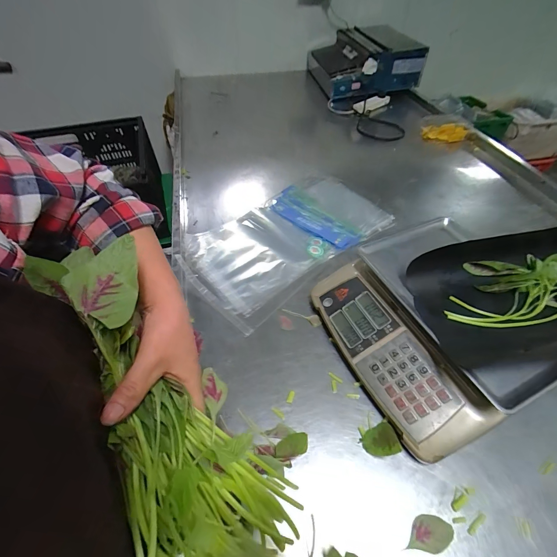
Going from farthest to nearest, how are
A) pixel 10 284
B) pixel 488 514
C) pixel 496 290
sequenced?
pixel 496 290 → pixel 488 514 → pixel 10 284

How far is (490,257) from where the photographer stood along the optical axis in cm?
51.9

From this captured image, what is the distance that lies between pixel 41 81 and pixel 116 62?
16.74 inches

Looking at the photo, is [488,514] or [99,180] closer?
[99,180]

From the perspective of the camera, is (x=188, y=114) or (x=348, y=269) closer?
(x=348, y=269)

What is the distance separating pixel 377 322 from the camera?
0.52m

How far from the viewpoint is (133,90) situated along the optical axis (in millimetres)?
1269

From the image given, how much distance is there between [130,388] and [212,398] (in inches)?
3.06

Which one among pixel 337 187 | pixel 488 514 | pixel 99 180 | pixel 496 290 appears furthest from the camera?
pixel 337 187

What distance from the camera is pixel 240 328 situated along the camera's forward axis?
56.8cm

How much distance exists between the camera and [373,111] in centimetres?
140.6

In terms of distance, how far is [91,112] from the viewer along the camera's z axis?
1.38 metres

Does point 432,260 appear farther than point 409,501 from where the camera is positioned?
Yes

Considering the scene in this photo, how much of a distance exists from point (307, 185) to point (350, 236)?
26.4 centimetres

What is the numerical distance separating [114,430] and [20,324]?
0.337 feet

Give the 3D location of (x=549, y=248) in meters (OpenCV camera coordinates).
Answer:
(0.489, -0.053, 0.521)

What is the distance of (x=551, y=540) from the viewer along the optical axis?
377 mm

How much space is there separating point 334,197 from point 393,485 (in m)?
0.69

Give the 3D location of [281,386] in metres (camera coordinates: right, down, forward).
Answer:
(0.006, 0.186, 0.500)

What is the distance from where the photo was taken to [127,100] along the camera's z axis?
130.8 cm

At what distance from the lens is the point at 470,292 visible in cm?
50.3

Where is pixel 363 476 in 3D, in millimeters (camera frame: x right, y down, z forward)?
(123, 287, 418)

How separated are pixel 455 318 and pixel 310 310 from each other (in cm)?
25.8
